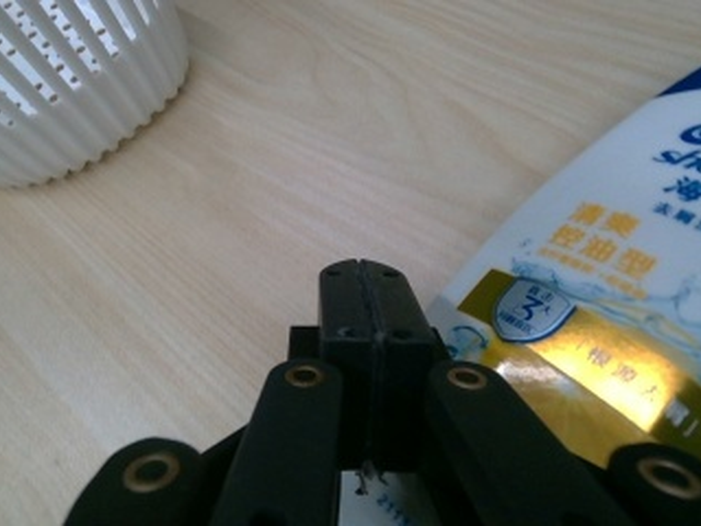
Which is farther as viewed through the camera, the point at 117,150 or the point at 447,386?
the point at 117,150

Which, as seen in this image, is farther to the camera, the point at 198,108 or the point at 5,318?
the point at 198,108

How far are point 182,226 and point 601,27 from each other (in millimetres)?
157

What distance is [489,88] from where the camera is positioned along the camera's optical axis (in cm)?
16.4

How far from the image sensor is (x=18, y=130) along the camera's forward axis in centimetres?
13.7

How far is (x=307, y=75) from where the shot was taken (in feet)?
0.574

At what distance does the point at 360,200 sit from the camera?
0.495ft

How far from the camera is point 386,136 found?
0.160 meters

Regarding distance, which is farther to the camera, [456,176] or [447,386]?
[456,176]

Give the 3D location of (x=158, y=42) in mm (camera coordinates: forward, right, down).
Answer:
(154, -64, -74)

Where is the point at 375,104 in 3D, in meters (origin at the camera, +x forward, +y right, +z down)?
(0.166, 0.008, -0.055)

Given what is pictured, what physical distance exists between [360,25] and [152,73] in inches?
3.16

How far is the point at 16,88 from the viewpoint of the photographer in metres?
0.126

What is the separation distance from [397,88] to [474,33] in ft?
0.117

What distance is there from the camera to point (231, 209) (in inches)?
6.07

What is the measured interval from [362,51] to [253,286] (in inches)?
3.85

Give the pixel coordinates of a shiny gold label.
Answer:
(601, 373)

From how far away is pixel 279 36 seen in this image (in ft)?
0.608
